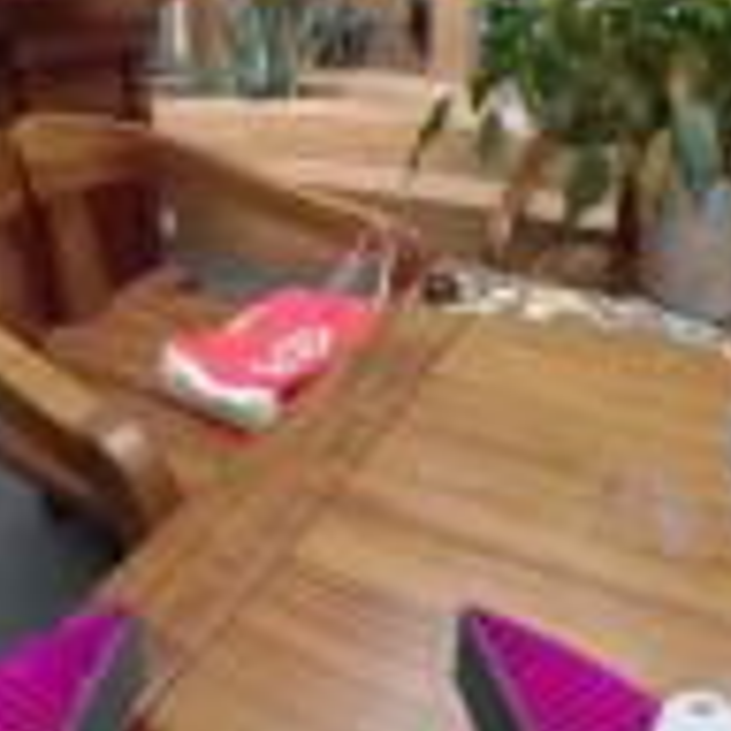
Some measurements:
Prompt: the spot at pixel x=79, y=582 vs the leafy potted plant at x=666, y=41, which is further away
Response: It would be the spot at pixel x=79, y=582.

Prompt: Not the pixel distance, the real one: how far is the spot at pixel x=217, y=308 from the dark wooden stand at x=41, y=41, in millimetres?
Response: That's roughly 829 millimetres.

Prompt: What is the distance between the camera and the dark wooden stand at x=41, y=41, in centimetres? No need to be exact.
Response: Maybe 129 centimetres.

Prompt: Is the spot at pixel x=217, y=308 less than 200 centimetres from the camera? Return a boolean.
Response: True

